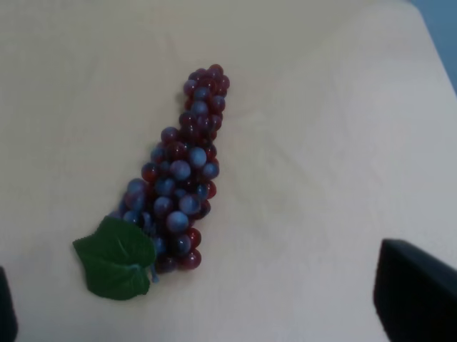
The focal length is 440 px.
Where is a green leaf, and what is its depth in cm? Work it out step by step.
Pixel: (116, 254)
Edges: (104, 218), (131, 298)
Size in pixels = sqrt((131 - 104)^2 + (298 - 218)^2) = 84 px
Real size ≈ 7.0 cm
Distance from the camera = focal length * real size / size in pixels = 440 * 7.0 / 84 = 36.7 cm
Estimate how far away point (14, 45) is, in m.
0.534
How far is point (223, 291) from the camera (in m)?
0.369
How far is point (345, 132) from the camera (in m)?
0.467
